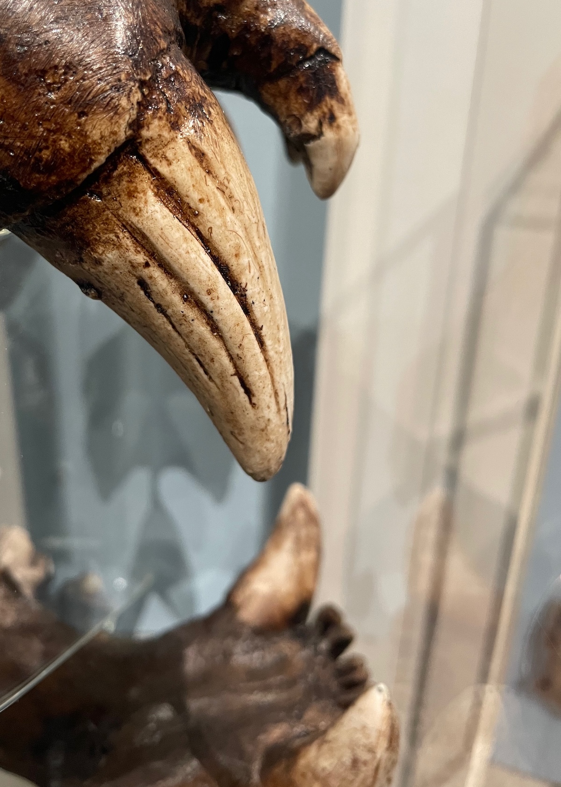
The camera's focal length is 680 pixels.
So how long's the smaller pointed tooth located at [282, 566]?
Options: 3.5 cm | 5.7 cm

3.5 cm

Let me know the depth of the smaller pointed tooth located at [282, 566].
Options: 29.9 cm | 54.4 cm | 16.4 cm

16.4 cm

